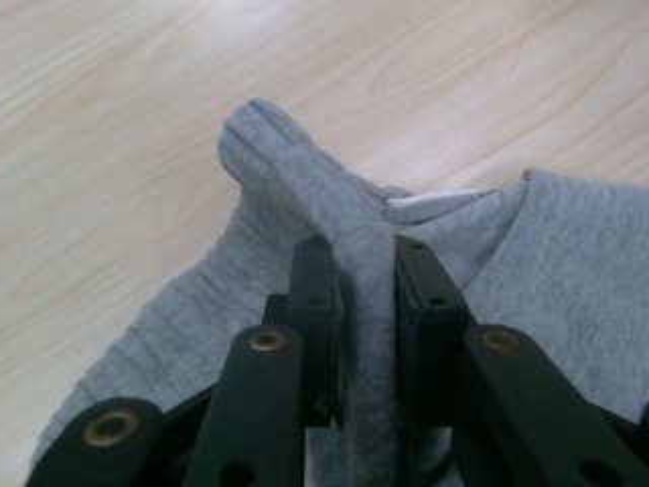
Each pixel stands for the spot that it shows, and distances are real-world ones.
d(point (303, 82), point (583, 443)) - 0.174 m.
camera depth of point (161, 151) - 0.182 m.
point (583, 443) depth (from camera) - 0.050 m.
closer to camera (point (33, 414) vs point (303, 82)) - Point (33, 414).
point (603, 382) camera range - 0.145 m.
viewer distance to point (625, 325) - 0.156 m.
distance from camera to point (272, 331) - 0.074 m.
